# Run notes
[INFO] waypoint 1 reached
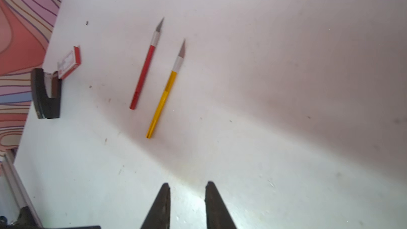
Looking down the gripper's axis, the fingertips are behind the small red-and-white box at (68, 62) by 282mm.
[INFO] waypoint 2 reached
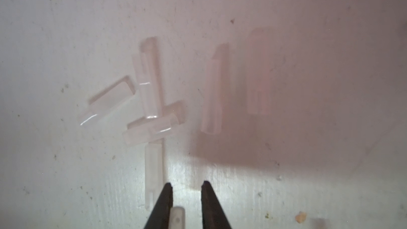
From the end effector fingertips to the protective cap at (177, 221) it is 26mm.
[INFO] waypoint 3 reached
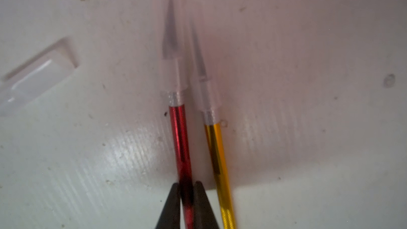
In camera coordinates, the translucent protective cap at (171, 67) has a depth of 80mm.
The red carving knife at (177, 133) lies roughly 35mm from the fingertips.
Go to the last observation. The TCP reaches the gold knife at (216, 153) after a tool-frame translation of 13mm to the right, 25mm up and 1mm forward.
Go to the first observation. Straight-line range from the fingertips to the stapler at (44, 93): 396mm.
